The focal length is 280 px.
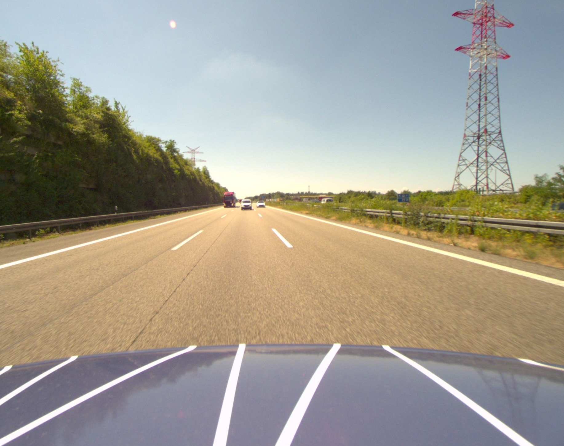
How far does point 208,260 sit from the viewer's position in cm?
767

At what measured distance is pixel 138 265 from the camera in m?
7.10

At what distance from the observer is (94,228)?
17.1 metres

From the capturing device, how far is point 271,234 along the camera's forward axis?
44.6ft

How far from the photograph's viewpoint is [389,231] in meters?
14.0

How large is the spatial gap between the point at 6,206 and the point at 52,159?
6.65 metres

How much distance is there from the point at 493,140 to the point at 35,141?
9766cm

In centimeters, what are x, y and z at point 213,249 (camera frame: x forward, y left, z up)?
(947, 244, -92)

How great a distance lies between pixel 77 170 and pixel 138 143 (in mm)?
17208

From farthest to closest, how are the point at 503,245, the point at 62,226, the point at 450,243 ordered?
the point at 62,226
the point at 450,243
the point at 503,245

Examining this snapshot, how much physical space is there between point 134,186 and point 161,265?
2642 cm

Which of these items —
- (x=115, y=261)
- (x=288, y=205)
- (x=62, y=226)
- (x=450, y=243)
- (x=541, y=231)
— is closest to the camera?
(x=115, y=261)

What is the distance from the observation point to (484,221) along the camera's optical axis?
10340 mm

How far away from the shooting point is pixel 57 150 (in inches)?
700

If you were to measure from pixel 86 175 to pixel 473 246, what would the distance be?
2308 centimetres

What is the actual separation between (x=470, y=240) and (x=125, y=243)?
1242 centimetres

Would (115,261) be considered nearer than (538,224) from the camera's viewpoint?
Yes

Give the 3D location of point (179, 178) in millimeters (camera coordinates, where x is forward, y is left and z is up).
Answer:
(49673, 19529, 8354)

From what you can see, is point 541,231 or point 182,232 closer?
point 541,231

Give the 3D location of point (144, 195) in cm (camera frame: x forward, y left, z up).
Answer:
(3120, 1668, 321)

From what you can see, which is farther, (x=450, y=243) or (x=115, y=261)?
(x=450, y=243)

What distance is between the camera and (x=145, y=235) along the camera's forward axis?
13.3 m

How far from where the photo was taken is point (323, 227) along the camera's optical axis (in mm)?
16451
